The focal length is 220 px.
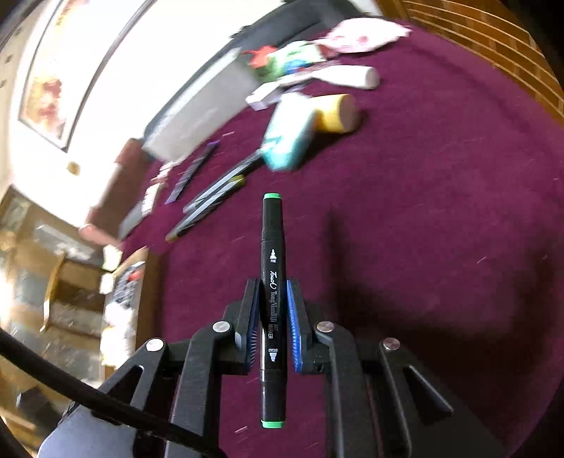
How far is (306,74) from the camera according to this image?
0.280 meters

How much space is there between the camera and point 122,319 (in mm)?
274

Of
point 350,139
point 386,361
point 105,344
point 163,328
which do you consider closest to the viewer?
point 386,361

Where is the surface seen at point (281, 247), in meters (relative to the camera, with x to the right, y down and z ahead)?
(0.006, 0.009, 0.127)

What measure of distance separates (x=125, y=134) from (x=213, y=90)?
1836 millimetres

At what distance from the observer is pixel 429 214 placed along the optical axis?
11.6 centimetres

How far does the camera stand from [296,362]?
0.215ft

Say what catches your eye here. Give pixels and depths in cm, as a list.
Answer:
- maroon cloth (423, 211): 11.9 cm
- teal packet (287, 136): 17.9 cm
- yellow roll (335, 113): 16.4 cm
- white tube (347, 76): 19.4 cm

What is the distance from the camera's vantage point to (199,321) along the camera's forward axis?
0.210 metres

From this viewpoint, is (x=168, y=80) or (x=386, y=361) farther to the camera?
(x=168, y=80)

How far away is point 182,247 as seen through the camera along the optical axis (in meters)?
0.297

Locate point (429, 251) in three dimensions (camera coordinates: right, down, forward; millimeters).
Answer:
(98, 12, 108)

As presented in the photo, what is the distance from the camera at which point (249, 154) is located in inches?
11.26

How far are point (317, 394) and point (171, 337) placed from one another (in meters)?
0.199

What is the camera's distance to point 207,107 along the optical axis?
0.363 m

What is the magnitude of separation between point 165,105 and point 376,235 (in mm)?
1679

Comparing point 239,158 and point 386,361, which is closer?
point 386,361

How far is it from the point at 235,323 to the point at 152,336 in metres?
0.264
